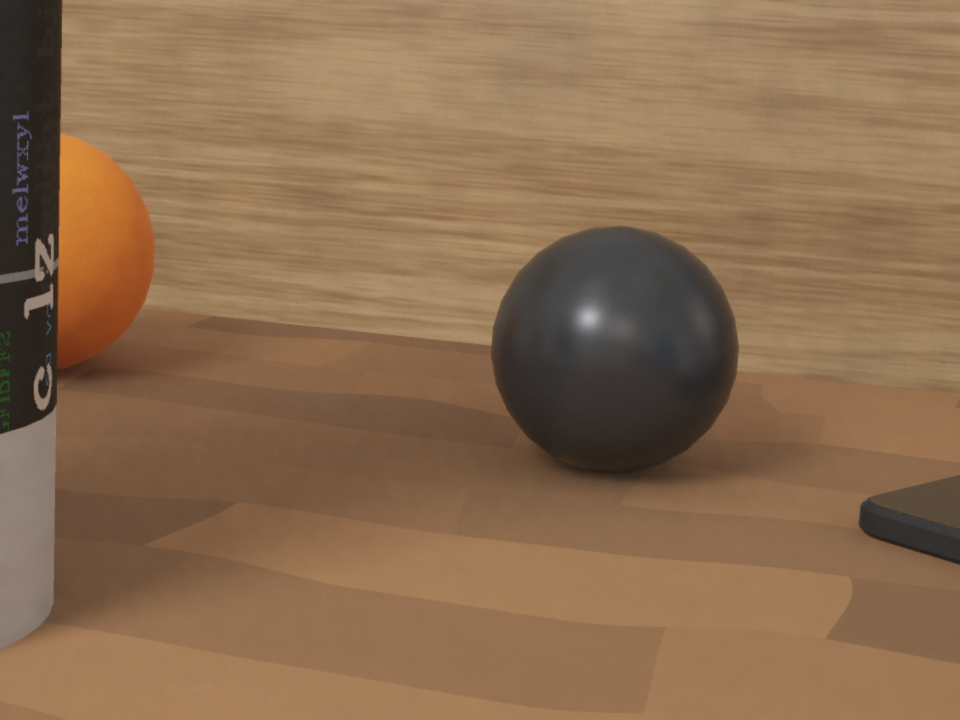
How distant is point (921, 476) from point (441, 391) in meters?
0.157

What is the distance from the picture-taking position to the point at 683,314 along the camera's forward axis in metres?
0.418

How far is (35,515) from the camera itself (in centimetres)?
30.3

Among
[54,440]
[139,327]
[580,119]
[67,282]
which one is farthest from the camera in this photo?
[580,119]

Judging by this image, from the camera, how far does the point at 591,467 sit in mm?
437

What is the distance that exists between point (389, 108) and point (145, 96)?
0.400 feet

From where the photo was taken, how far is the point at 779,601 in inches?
13.80

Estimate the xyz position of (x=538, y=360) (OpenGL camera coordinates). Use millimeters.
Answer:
(15, 0, -421)

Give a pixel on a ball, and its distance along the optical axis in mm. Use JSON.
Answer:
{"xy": [615, 349], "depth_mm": 413}

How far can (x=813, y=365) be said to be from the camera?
2.399 ft

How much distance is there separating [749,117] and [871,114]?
2.04 inches

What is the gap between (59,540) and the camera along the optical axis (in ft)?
1.183

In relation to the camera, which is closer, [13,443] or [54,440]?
[13,443]

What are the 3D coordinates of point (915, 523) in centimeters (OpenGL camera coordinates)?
(10.4, -3.9, -39.1)

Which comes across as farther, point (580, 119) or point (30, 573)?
point (580, 119)

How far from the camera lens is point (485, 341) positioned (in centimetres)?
76.6

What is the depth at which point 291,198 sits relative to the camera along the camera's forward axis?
777 millimetres

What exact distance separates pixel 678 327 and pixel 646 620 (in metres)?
0.104
